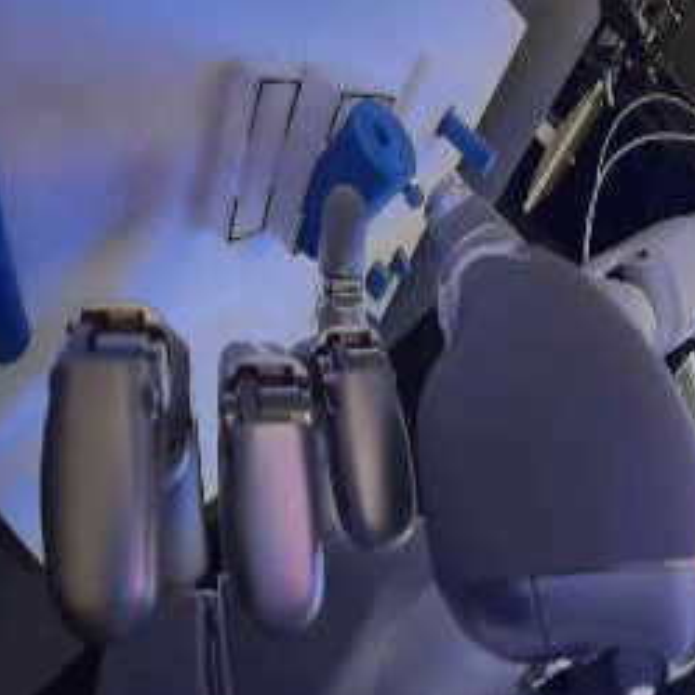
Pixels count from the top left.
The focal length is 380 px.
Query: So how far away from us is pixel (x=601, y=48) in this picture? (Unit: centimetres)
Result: 53.0 cm, roughly.
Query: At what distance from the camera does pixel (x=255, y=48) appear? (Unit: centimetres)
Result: Somewhere near 10.5 cm.
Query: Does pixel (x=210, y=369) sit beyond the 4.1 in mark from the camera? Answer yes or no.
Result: Yes
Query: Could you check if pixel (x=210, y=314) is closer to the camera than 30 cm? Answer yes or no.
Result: Yes
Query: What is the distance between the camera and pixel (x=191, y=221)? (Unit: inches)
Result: I'd say 5.2 in.
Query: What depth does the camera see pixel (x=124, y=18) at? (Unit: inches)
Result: Maybe 2.8 in.
